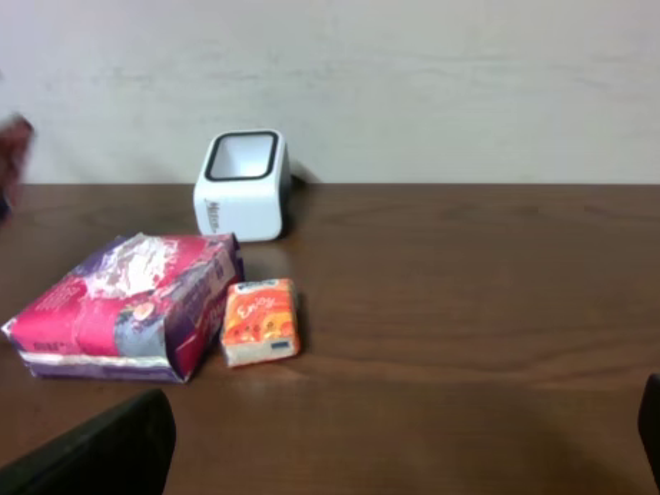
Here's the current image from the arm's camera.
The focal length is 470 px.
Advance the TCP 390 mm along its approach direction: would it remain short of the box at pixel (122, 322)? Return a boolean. false
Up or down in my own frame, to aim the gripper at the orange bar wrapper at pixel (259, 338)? Go down.
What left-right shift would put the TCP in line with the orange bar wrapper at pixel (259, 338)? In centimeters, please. Roughly 9.6 cm to the left.
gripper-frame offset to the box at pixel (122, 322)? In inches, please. You'd move 7.0 in to the left, 3.6 in down and 7.1 in forward.
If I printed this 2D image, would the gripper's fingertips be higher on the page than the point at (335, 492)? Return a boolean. True.
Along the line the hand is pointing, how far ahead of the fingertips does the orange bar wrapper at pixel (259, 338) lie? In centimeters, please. Looks like 19.7 cm.
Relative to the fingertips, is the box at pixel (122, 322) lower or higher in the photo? In the photo, the box at pixel (122, 322) appears higher than the fingertips.
